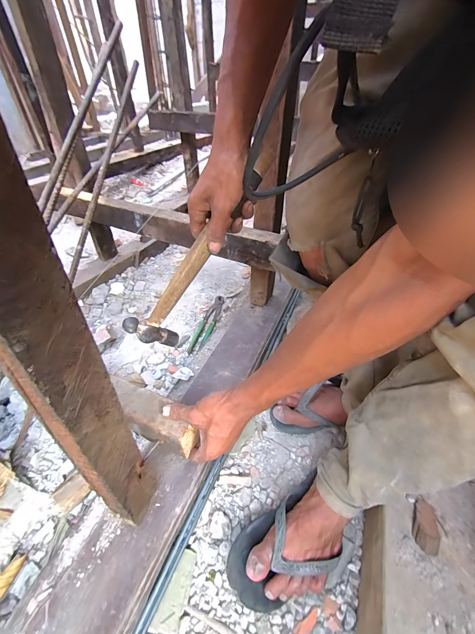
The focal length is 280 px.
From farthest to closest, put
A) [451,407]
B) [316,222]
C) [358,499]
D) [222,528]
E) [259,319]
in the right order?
1. [259,319]
2. [222,528]
3. [358,499]
4. [316,222]
5. [451,407]

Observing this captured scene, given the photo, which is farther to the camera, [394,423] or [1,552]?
[1,552]

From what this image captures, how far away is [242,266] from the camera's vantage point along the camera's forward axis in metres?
1.06

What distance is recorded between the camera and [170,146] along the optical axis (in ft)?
7.89

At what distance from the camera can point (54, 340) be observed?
20.6 cm

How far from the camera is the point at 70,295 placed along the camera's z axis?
0.21 m

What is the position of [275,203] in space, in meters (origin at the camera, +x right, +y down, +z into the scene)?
(0.085, -0.250, 0.628)

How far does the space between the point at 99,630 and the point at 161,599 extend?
0.282 feet

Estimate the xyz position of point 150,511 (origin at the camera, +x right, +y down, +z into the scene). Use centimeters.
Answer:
(-13.0, 29.3, 42.7)

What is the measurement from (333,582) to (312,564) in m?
0.06

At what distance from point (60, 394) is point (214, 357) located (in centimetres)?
44.6

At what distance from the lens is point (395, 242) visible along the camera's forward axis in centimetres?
22.3

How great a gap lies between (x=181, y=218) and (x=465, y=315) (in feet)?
2.09

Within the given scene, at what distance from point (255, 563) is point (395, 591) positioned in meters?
0.18

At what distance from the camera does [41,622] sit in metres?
0.34

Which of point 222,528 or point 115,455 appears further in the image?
point 222,528

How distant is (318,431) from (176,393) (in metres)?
0.31

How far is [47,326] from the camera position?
0.647 ft

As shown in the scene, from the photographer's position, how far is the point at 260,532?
1.482ft

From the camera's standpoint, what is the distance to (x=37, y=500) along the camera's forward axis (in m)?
0.46

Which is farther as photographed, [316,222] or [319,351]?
[316,222]

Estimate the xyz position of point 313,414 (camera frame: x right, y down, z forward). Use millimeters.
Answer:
(157, 202, 586)

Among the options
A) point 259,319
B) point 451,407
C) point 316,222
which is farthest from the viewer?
point 259,319
